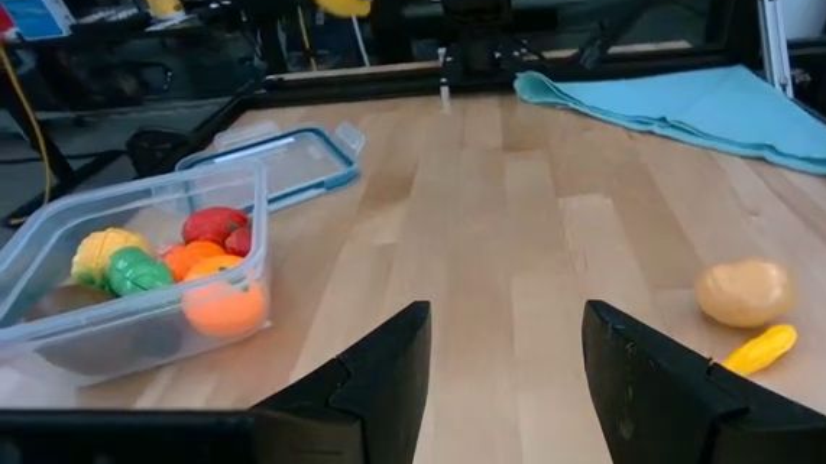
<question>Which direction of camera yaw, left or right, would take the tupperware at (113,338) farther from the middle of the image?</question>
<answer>right</answer>
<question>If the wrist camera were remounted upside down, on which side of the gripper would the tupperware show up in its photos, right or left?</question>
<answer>right</answer>
